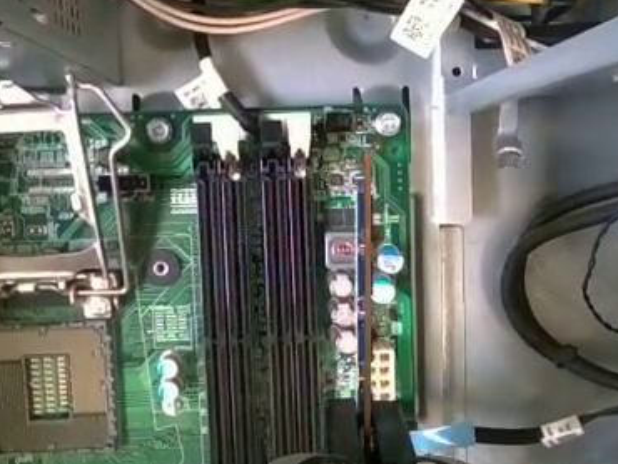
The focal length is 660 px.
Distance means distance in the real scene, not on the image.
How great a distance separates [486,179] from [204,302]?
10.4cm

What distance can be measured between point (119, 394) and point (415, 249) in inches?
4.23

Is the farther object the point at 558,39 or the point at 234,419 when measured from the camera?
the point at 234,419

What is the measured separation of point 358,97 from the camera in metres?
0.21

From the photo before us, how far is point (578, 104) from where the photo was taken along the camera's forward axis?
0.733ft

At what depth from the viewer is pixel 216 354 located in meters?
0.21

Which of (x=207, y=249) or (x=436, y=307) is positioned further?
(x=436, y=307)

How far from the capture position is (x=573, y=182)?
0.23 metres

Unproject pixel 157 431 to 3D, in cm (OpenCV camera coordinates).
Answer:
(-4.9, 6.5, 21.6)

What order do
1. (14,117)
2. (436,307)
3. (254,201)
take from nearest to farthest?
(14,117) → (254,201) → (436,307)

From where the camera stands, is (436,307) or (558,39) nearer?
(558,39)

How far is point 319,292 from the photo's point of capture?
0.21 metres

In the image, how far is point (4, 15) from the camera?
126 millimetres

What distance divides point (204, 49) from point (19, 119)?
0.06 metres

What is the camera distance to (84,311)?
0.686 ft

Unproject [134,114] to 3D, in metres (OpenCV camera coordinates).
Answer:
(-0.054, -0.037, 0.205)

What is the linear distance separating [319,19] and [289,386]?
119 mm

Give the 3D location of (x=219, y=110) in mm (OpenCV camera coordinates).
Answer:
(-28, -37, 204)

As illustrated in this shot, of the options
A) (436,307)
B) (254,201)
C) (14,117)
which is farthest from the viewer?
(436,307)

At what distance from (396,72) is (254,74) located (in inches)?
1.84

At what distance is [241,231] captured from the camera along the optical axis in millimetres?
205

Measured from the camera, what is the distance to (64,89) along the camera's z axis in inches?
7.22

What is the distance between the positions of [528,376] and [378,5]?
13.7 cm
